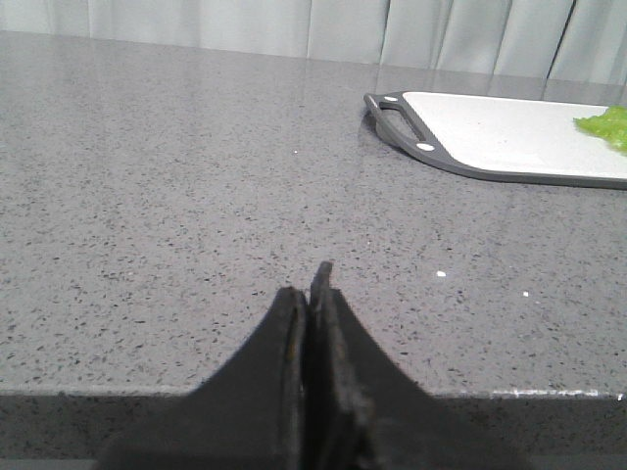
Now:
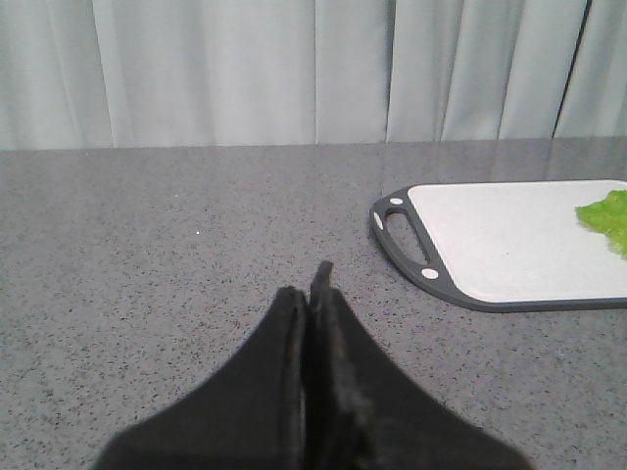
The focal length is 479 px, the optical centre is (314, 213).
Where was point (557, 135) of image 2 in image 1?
[552, 76]
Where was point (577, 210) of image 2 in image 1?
[575, 120]
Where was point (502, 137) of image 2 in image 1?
[497, 72]
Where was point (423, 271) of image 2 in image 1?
[418, 145]
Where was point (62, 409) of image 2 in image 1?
[9, 207]
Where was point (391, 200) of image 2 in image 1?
[385, 97]
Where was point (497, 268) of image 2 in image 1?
[494, 150]
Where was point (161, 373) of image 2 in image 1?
[127, 191]
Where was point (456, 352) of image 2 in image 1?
[451, 204]
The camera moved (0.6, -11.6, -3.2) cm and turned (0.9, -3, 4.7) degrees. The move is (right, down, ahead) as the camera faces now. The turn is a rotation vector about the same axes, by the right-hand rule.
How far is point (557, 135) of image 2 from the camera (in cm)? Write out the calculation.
In image 1: (552, 76)
Lens distortion: small
Corrected for the turn = (552, 76) rotated by (-0.9, 3, -4.7) degrees = (571, 60)
Shift in y = 60 - 135 = -75 px
Pixels from centre = 60 - 213 = -153 px
Depth = (focal length * move down - pixels from centre * move ahead) / shift = (479 * (-11.6) - (-153) * (-3.2)) / (-75) = (-5556.4 - 489.6) / (-75) = -6046 / (-75) = 80.6 cm
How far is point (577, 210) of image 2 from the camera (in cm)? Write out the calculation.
In image 1: (575, 120)
Lens distortion: small
Corrected for the turn = (575, 120) rotated by (-0.9, 3, -4.7) degrees = (599, 102)
Shift in y = 102 - 210 = -108 px
Pixels from centre = 102 - 213 = -111 px
Depth = (focal length * move down - pixels from centre * move ahead) / shift = (479 * (-11.6) - (-111) * (-3.2)) / (-108) = (-5556.4 - 355.2) / (-108) = -5911.6 / (-108) = 54.7 cm
